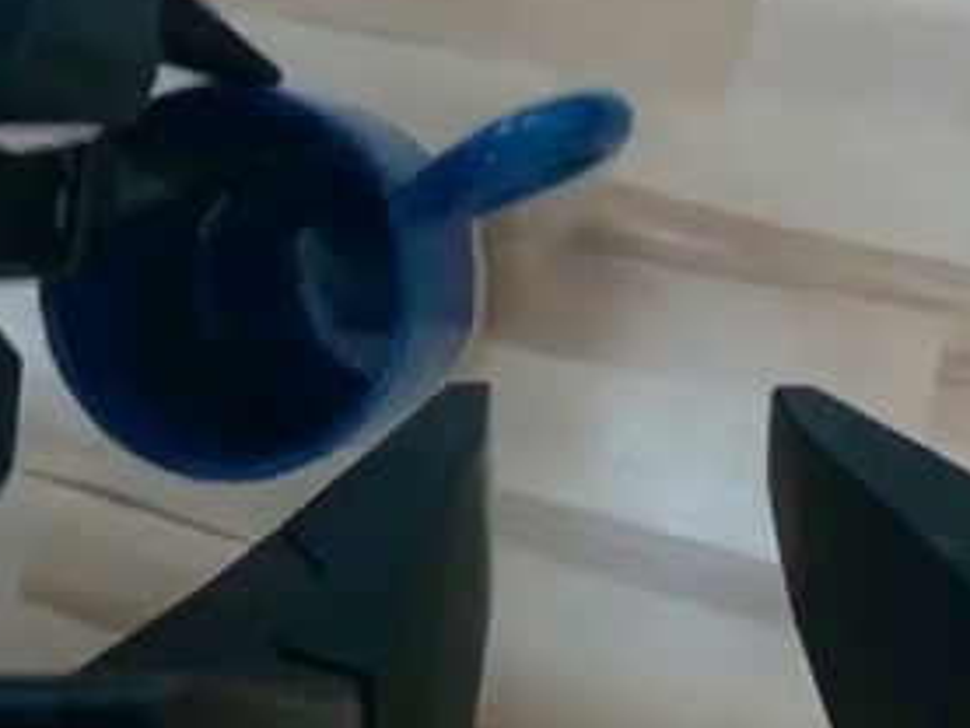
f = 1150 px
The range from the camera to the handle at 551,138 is 0.29m.
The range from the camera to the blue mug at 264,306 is 0.36m.
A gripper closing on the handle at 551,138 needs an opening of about 0.02m.
